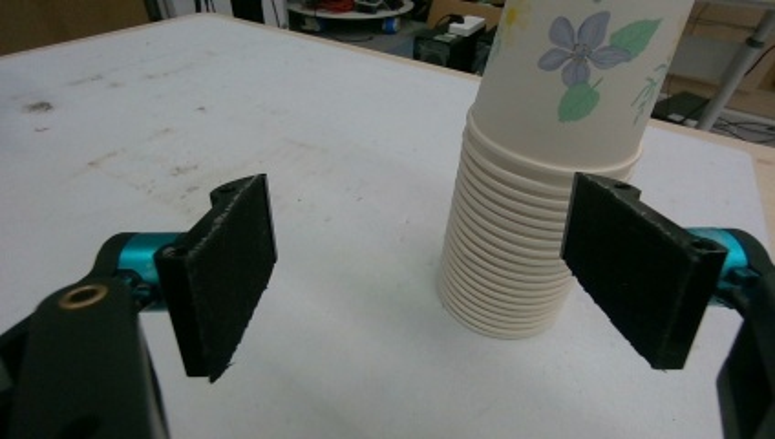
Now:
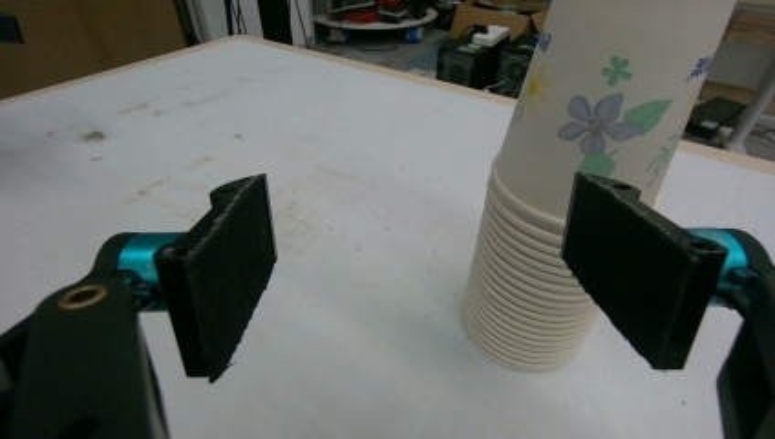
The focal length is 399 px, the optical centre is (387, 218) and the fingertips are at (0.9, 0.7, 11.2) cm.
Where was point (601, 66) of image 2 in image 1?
out of view
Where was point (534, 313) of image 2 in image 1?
[513, 273]
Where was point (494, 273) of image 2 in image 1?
[471, 232]
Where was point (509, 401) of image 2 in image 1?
[487, 369]
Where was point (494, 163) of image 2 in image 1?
[470, 112]
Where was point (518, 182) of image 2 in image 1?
[497, 125]
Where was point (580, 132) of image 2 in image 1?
[562, 60]
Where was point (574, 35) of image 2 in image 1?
out of view
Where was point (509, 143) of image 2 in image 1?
[486, 84]
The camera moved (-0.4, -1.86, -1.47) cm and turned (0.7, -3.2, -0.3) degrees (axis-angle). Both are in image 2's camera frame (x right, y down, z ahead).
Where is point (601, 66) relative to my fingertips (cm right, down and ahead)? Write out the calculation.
Same point in image 1: out of view, so can't triangulate
Estimated depth ≈ 12.6 cm
Right of the camera = (x − centre x) × depth / focal length = (601 − 387) × 12.6 / 399 = 6.8 cm
Down from the camera = (y − centre y) × depth / focal length = (66 − 218) × 12.6 / 399 = -4.8 cm
From the fingertips = (right, down, depth) − fingertips = (6.8, -4.8, 12.6) − (0.9, 0.7, 11.2) = (5.9, -5.5, 1.4) cm
If I closed now, would that point be between the fingertips? no
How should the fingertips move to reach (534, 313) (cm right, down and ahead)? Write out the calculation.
Same point in image 1: (513, 273)
Lens distortion: small
Without the rotation = (513, 273) rotated by (-0.7, 3.2, 0.3) degrees = (538, 280)
Shift in y = 280 − 313 = -33 px
Pixels from centre = 280 − 218 = 62 px
Depth = (focal length × move down − pixels from centre × move ahead) / shift = (399 × (-1.86) − 62 × (-1.47)) / (-33) = (-742.14 − (-91.14)) / (-33) = -651 / (-33) = 19.7 cm
Right of the camera = (x − centre x) × depth / focal length = (534 − 387) × 19.7 / 399 = 7.3 cm
Down from the camera = (y − centre y) × depth / focal length = (313 − 218) × 19.7 / 399 = 4.7 cm
From the fingertips = (right, down, depth) − fingertips = (7.3, 4.7, 19.7) − (0.9, 0.7, 11.2) = (6.4, 4.0, 8.5) cm
If I closed now, would that point be between the fingertips? no
